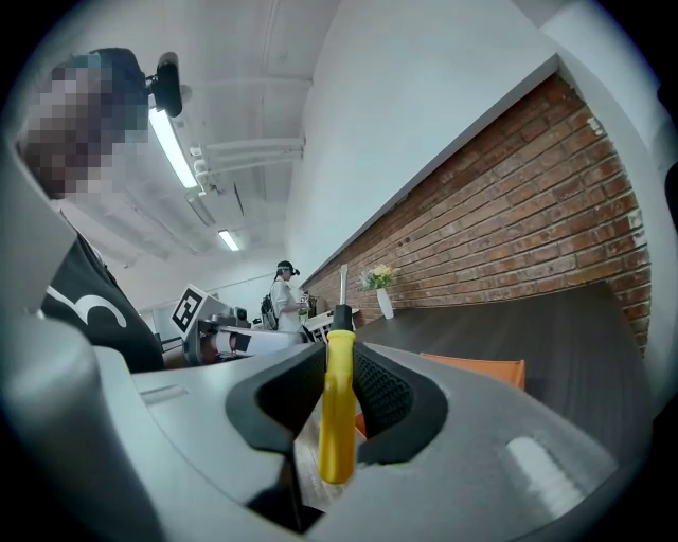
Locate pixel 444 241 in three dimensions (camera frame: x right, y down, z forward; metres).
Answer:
(0.534, -0.139, 0.732)

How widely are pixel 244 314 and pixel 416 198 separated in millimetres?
937

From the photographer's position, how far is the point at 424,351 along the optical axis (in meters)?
0.487

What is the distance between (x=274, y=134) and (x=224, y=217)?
5.360ft

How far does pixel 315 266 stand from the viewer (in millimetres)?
2507

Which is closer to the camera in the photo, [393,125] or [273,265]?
[393,125]

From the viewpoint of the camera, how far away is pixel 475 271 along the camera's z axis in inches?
24.34

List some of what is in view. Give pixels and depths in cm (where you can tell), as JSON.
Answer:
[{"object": "box", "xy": [483, 369]}, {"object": "handle", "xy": [339, 408], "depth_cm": 9.1}]

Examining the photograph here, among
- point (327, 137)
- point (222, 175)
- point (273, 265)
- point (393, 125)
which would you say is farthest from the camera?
point (273, 265)

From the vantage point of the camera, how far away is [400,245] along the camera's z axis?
100.9 centimetres

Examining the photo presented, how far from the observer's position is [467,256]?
0.638 meters

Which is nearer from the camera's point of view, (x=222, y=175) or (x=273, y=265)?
(x=222, y=175)

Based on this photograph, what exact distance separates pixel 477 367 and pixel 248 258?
5395mm

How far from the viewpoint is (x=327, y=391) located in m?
0.097

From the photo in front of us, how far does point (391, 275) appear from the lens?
3.225 feet

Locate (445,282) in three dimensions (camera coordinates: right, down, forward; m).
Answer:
(0.574, 0.071, 0.781)

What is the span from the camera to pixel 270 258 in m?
4.860

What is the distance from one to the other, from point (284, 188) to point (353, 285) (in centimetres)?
229.0
